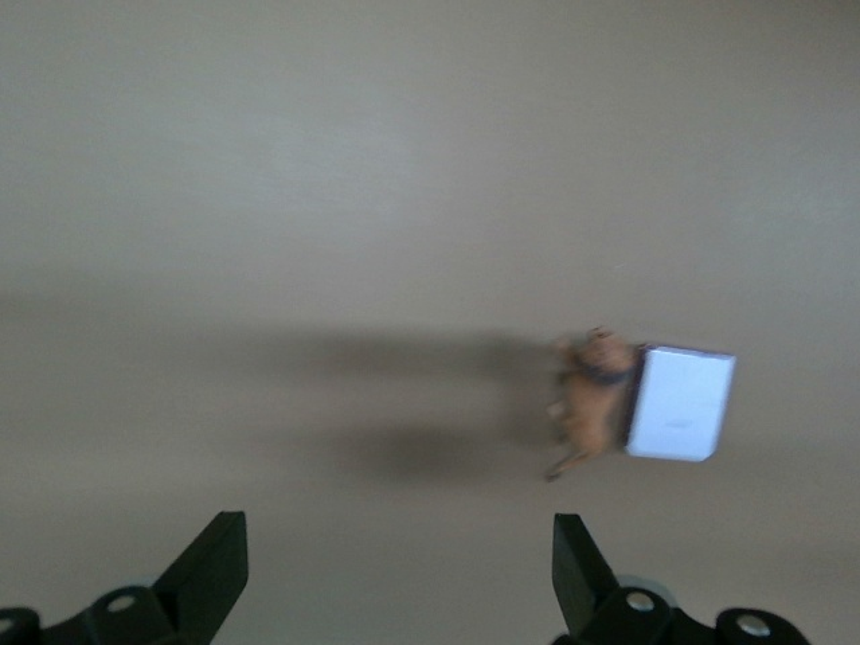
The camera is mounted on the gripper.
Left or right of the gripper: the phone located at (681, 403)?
right
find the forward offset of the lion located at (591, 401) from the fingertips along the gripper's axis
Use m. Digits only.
0.201
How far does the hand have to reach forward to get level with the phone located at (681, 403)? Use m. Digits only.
0.246
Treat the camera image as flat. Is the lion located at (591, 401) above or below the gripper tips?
above
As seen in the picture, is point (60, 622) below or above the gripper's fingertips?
below
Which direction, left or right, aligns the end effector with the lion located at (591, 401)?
right
